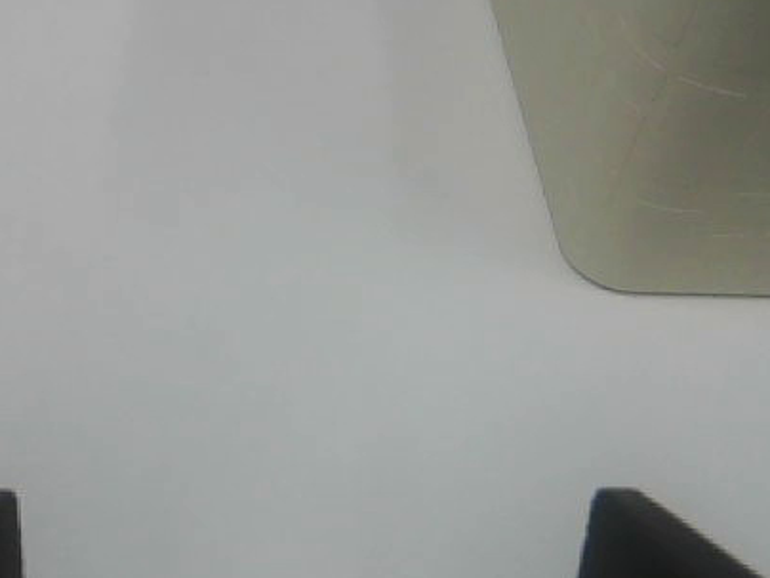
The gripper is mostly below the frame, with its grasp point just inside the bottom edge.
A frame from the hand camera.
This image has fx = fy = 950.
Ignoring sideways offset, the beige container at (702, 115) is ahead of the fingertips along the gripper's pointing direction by 27.5 cm.
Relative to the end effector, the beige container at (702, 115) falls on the right.
